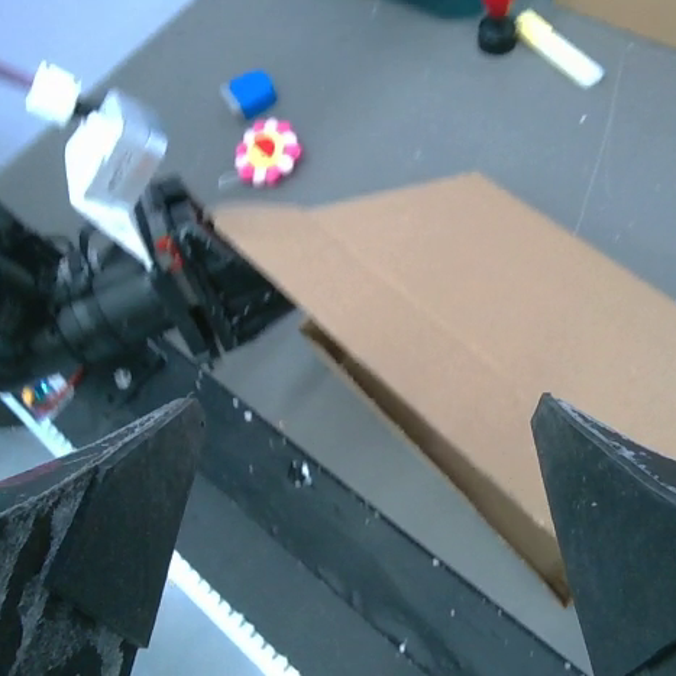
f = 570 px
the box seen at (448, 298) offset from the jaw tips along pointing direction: 135 mm.
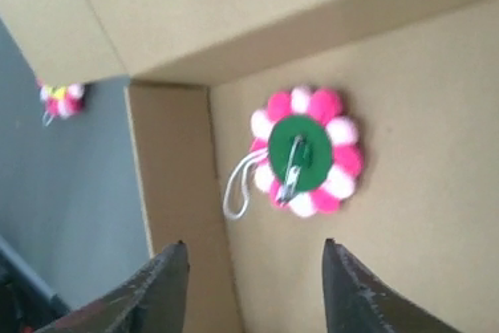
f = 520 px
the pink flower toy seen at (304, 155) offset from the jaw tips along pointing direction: 109 mm.
